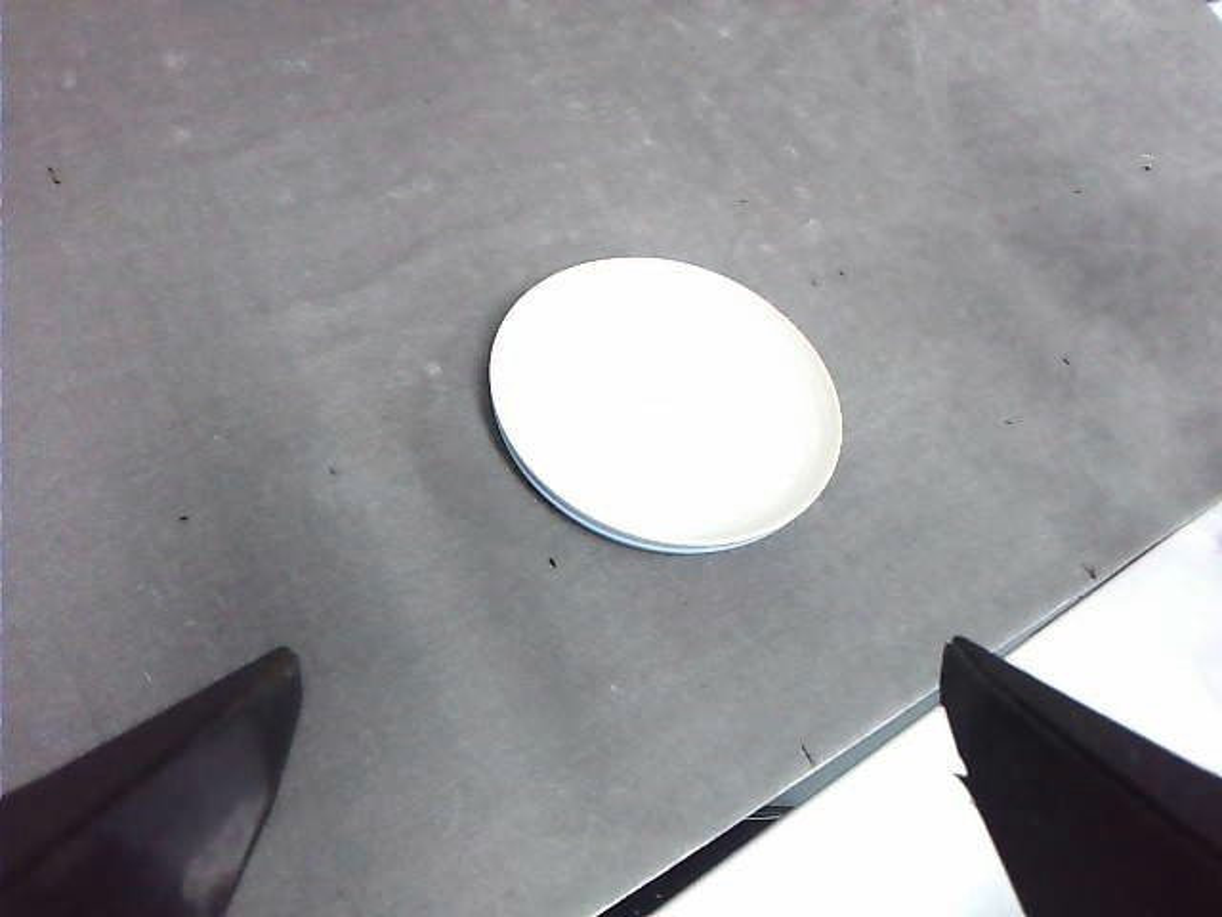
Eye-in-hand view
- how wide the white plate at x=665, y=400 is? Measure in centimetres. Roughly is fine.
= 21
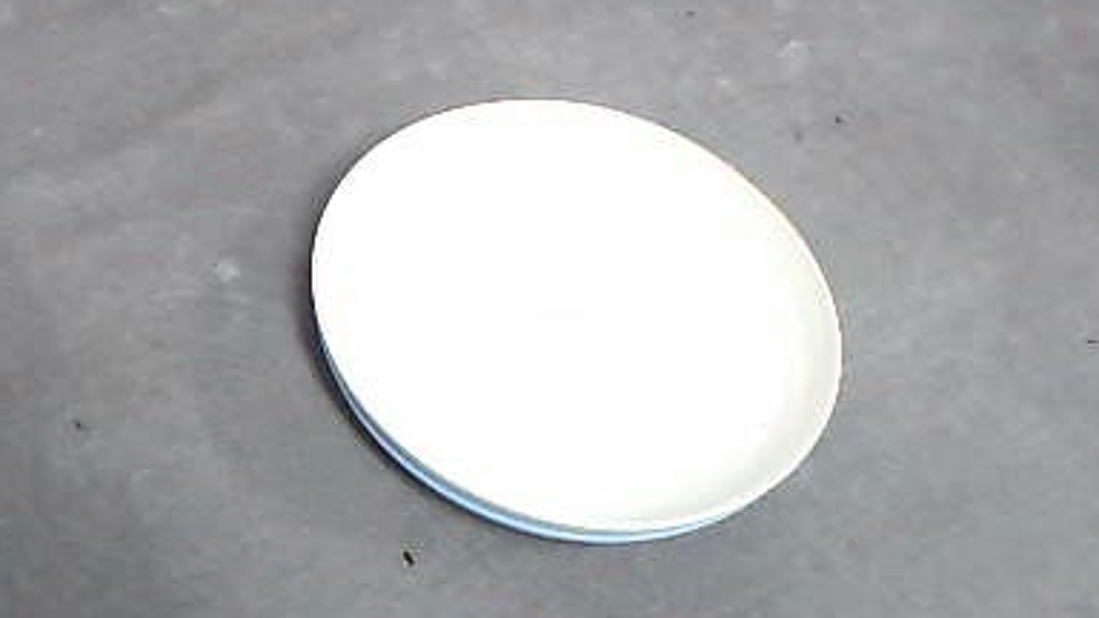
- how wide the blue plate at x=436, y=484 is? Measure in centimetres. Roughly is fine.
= 21
